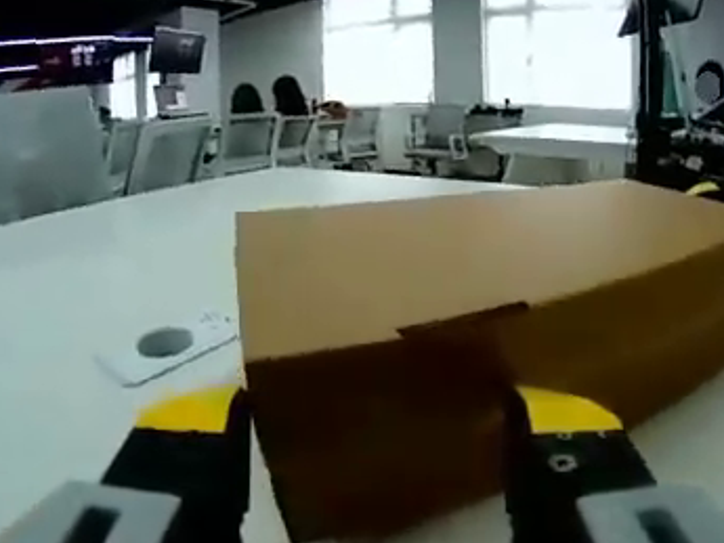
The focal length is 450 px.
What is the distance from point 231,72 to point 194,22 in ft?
3.55

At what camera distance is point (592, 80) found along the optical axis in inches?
157.47

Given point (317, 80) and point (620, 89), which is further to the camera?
point (317, 80)

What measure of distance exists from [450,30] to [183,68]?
3.18m

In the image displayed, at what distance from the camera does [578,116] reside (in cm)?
419.2

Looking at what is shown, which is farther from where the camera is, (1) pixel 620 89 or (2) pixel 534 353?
(1) pixel 620 89

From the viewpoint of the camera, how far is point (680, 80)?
0.64 m

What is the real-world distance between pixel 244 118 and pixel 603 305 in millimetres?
2884

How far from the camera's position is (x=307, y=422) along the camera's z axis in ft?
0.36

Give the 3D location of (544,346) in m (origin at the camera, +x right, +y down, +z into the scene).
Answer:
(0.056, 0.025, 0.127)

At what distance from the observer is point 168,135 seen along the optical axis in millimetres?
962

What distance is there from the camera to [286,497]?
0.12 m

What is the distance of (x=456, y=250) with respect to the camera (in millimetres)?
169

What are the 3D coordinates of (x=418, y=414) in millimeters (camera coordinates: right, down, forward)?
(16, 41, 120)

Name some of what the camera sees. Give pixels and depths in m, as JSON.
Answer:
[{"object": "brown shoe box", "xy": [506, 321], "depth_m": 0.118}]

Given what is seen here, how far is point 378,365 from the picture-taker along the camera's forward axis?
0.11m

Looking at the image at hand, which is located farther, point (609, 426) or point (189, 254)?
point (189, 254)

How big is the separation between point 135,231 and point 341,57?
5700 mm
